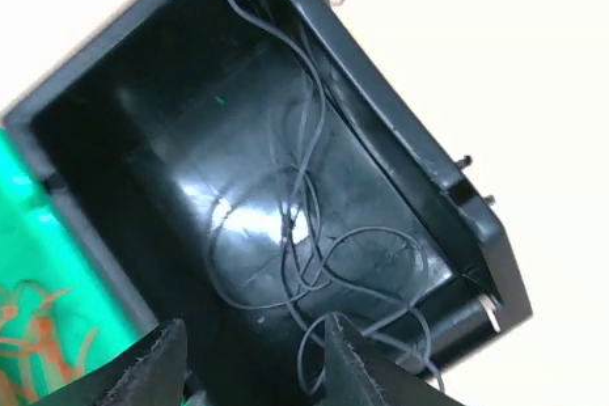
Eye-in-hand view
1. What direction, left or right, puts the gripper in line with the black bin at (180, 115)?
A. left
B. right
A
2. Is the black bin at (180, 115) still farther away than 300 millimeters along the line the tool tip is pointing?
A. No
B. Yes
A
